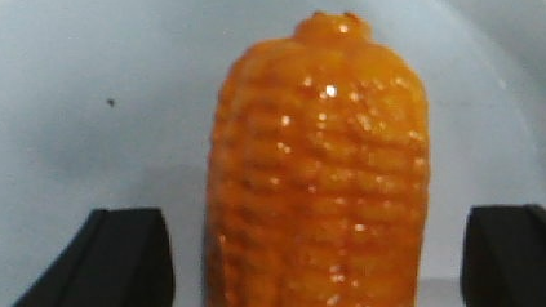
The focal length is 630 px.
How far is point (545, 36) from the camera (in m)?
0.152
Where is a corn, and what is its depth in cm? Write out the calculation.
Pixel: (319, 159)
Opposite edges: (207, 209), (425, 215)
Apparent size = √((425 - 207)² + (215 - 209)²) = 218 px
Real size ≈ 4.1 cm
Distance = focal length · real size / apparent size = 630 · 4.1 / 218 = 11.8 cm
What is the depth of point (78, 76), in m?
0.149
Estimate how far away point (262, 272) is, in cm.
11.2
